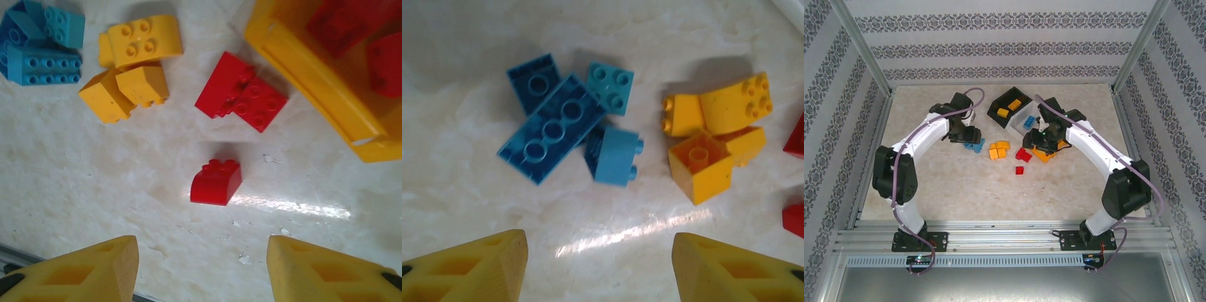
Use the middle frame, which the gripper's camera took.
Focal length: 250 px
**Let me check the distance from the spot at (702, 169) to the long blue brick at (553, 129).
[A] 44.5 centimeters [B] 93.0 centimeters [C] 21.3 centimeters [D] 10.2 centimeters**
D

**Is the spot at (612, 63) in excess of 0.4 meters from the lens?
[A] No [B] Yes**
A

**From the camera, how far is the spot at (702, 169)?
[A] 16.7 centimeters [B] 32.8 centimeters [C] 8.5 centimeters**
A

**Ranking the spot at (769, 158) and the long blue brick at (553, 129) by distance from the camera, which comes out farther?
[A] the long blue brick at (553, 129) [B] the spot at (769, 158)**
B

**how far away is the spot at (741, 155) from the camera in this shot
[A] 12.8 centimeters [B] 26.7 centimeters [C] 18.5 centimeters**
C

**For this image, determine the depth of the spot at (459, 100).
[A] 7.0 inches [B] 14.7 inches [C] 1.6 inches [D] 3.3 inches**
A

